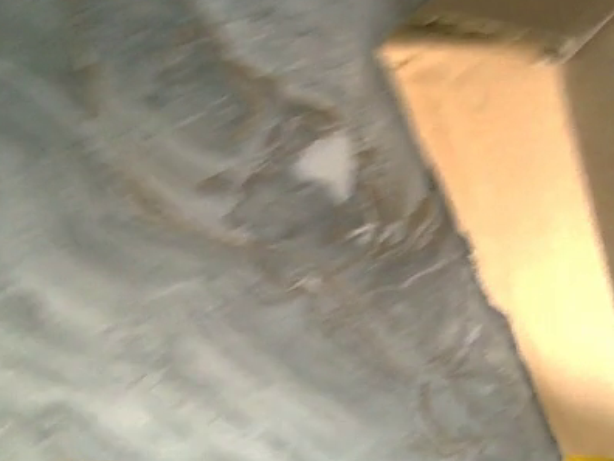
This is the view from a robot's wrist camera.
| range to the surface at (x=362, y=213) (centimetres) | 19 |
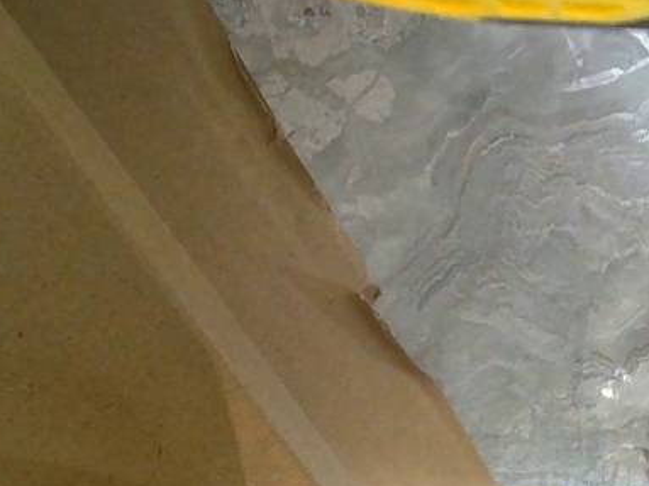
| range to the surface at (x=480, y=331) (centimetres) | 18 |
